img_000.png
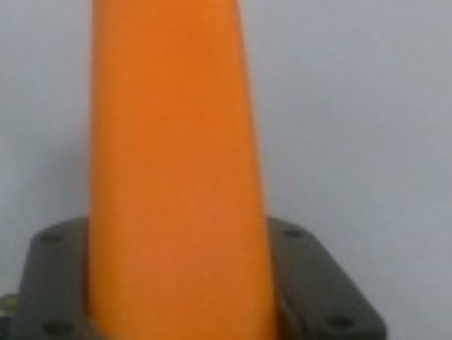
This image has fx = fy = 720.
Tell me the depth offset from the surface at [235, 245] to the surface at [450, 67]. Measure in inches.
Close to 5.1 in.
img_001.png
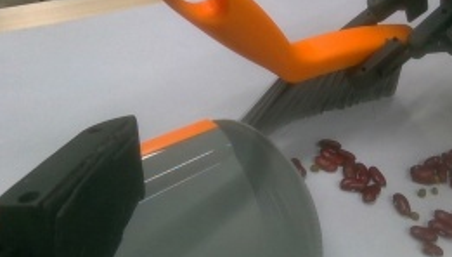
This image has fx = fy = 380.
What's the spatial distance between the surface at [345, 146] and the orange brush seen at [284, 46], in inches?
~3.9 in
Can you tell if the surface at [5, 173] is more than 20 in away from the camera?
no
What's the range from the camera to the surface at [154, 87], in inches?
About 11.5 in from the camera.
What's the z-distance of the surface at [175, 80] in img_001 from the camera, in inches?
About 11.9 in from the camera.
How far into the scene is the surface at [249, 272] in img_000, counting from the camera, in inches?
I'd say 3.3 in.
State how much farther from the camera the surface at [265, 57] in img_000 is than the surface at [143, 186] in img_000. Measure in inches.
4.5 in more distance.
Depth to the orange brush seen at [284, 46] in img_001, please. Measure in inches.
Estimated at 7.4 in.
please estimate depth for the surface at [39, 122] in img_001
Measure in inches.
Estimated at 10.1 in.
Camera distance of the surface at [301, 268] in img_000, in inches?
It's about 3.6 in away.
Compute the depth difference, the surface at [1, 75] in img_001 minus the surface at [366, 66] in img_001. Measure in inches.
My estimate is 2.6 in.
